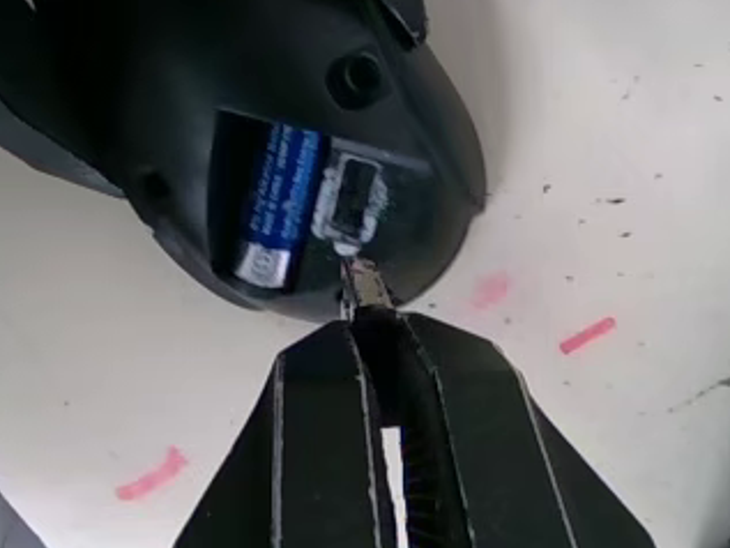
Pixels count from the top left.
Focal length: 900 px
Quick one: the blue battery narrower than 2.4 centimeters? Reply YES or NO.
YES
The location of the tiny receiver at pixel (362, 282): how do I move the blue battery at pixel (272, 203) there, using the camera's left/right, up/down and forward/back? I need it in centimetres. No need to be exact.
1 centimeter to the right, 1 centimeter down, 3 centimeters back
